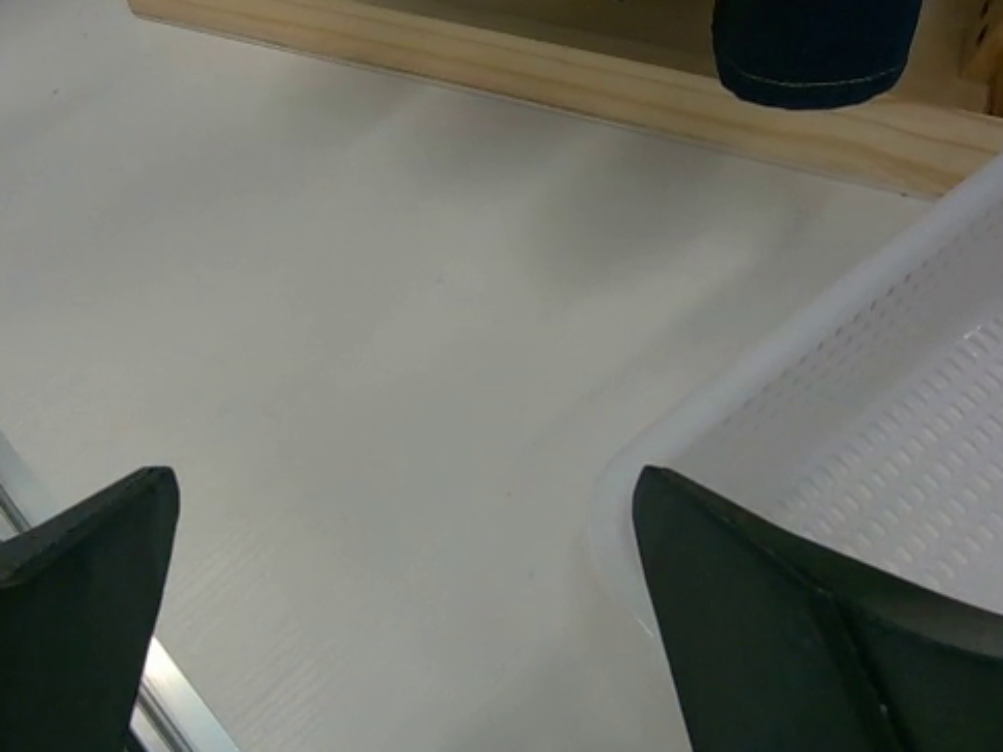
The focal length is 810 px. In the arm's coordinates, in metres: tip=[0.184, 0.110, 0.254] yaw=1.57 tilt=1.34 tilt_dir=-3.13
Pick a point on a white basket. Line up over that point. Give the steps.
White basket: pixel (894, 425)
Where the gripper would land: (438, 669)
Gap right in the image ≈ 0.230 m
Gap up in the image ≈ 0.110 m
Image right, in the arm's axes = (cos(yaw), sin(yaw)) = (cos(1.57), sin(1.57)) = (0.001, 1.000)
Image up, in the arm's axes = (-sin(yaw), cos(yaw)) = (-1.000, 0.001)
Move = gap right * image right + gap up * image up = 0.230 * (0.001, 1.000) + 0.110 * (-1.000, 0.001) = (-0.110, 0.230) m
New position = tip + move = (0.184, 0.110) + (-0.110, 0.230) = (0.074, 0.340) m
Distance to move = sqrt((-0.110)^2 + 0.230^2) = 0.255 m
Already lined up (within 0.02 m)? 0.255 >= 0.02, so no
